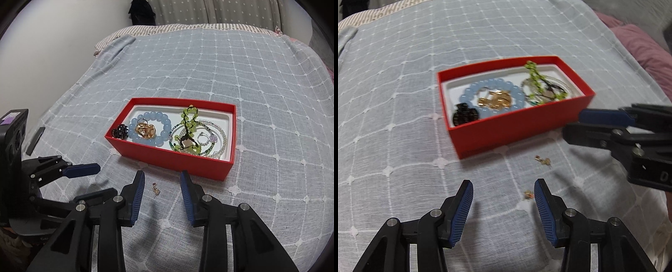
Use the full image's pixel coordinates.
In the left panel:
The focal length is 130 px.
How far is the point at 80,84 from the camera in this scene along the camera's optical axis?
0.581 meters

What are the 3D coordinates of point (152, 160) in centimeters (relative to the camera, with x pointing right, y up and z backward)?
(-1.7, -2.8, -18.7)

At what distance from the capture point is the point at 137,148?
170mm

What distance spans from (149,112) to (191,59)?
424mm

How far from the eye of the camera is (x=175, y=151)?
14.0 cm

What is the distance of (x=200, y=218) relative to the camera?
2.56 inches

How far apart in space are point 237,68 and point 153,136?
439mm

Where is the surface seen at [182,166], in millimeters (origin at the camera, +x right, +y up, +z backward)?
(25, -32, -163)

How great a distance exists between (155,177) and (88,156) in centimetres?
15.9

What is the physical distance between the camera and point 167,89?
32.6 centimetres

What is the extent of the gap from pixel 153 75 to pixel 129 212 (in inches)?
17.32

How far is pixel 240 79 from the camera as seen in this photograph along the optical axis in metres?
0.311

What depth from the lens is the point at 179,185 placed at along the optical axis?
17.2 centimetres

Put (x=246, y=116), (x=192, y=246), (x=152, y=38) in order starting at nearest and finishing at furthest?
1. (x=192, y=246)
2. (x=246, y=116)
3. (x=152, y=38)

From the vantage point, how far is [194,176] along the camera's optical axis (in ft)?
0.572

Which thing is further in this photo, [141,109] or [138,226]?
[141,109]

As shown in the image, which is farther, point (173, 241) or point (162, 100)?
point (162, 100)

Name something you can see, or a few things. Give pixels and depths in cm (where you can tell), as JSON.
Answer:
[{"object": "grey-blue checked cover", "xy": [229, 73], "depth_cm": 34.3}, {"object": "blue bead bracelet", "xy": [164, 130]}, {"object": "striped pillow", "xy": [117, 35]}, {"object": "green bead strand", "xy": [187, 123]}, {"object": "red box", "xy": [167, 160], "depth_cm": 16.3}]
